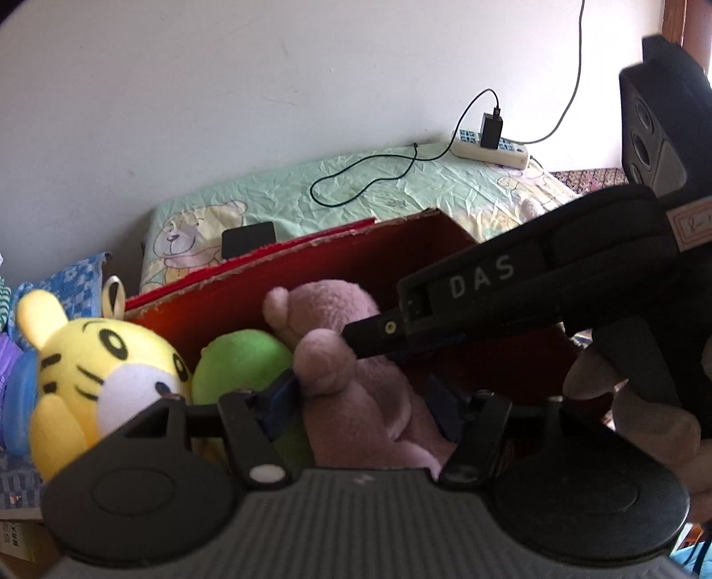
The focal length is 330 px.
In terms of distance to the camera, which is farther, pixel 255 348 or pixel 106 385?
pixel 255 348

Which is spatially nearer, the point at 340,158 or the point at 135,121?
the point at 135,121

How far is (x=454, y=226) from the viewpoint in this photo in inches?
9.09

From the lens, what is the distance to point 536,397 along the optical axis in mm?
194

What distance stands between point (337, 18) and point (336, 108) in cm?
17.5

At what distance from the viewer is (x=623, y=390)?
0.309 feet

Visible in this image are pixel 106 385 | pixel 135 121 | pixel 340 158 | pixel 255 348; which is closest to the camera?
pixel 106 385

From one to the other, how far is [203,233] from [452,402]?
427 mm

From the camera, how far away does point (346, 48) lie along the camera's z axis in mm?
450

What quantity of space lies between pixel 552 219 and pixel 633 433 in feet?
0.29

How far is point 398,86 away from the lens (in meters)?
0.54

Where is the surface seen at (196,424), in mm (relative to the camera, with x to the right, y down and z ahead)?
(-54, 40, 88)

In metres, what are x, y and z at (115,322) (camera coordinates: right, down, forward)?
(-0.135, 0.014, 0.139)

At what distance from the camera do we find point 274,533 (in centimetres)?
4.3

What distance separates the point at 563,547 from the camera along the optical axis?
36 mm

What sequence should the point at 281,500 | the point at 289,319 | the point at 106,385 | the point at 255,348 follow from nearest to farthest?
1. the point at 281,500
2. the point at 106,385
3. the point at 255,348
4. the point at 289,319

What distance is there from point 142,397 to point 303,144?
53.8 centimetres

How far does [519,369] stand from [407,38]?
1.923 feet

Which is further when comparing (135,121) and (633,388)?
(135,121)

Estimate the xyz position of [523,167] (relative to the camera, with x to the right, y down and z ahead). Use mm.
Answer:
(316, -264, 593)

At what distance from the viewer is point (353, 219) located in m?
0.45

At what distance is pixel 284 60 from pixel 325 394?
525 mm

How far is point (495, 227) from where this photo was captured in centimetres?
45.2
